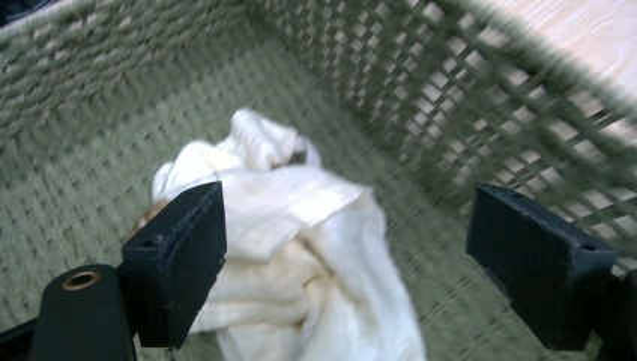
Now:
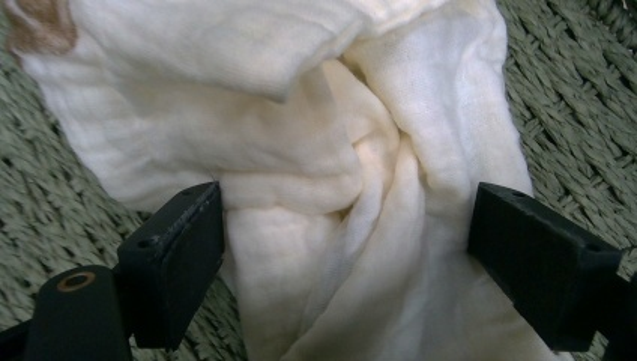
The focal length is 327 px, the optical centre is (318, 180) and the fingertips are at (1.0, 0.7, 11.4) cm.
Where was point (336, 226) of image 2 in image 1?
[297, 332]
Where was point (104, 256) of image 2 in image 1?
out of view
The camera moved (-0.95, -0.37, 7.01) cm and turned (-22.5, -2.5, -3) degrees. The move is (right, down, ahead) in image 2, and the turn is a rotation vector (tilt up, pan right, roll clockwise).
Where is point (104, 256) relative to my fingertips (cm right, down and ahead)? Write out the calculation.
In image 1: out of view, so can't triangulate
Depth ≈ 12.0 cm
Right of the camera = (x - centre x) * depth / focal length = (104 - 318) * 12.0 / 327 = -7.9 cm
Down from the camera = (y - centre y) * depth / focal length = (256 - 180) * 12.0 / 327 = 2.8 cm
From the fingertips = (right, down, depth) - fingertips = (-7.9, 2.8, 12.0) - (1.0, 0.7, 11.4) = (-8.9, 2.1, 0.6) cm
Is that point where the fingertips would close? no
